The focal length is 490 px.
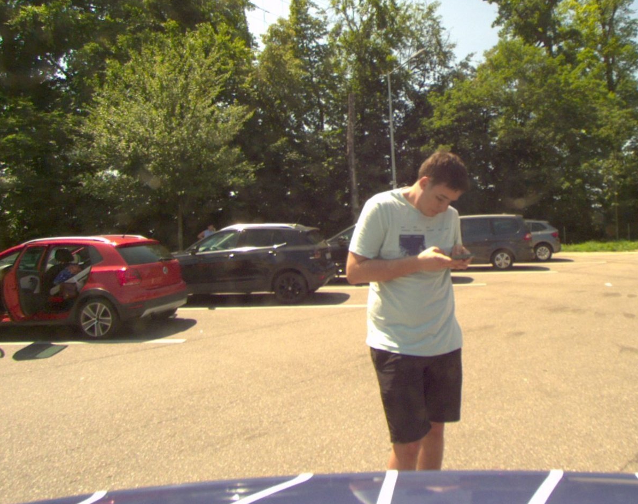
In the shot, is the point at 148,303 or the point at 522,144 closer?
the point at 148,303

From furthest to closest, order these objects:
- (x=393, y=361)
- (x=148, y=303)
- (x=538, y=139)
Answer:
(x=538, y=139) > (x=148, y=303) > (x=393, y=361)

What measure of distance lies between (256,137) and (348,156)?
4.72 metres

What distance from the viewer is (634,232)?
30.9 meters

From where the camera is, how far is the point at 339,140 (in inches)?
1084

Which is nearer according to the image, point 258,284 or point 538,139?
point 258,284

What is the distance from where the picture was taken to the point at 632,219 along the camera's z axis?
32.4 meters

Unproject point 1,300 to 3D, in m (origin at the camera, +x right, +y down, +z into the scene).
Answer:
(-4.72, 0.72, 8.34)

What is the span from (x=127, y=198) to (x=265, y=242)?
11.5 meters

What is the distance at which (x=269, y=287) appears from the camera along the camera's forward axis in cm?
980

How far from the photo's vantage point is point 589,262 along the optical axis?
1616 centimetres

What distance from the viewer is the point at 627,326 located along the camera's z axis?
6741 mm

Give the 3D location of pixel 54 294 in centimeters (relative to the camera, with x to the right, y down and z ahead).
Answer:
(-376, 60, 787)

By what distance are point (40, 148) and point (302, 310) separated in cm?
1869

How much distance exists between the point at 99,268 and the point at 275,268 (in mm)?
3171

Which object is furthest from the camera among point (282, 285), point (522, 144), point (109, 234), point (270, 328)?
point (522, 144)

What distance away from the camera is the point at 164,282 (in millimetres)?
8051

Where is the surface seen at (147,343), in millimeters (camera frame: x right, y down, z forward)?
(-2425, 1332, 7724)

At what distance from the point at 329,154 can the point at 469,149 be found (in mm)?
7686

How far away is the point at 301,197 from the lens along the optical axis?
23.7 meters

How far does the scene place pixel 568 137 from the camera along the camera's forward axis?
24.3 meters

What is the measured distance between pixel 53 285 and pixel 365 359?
6.95m

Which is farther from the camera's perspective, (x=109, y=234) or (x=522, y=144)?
(x=522, y=144)
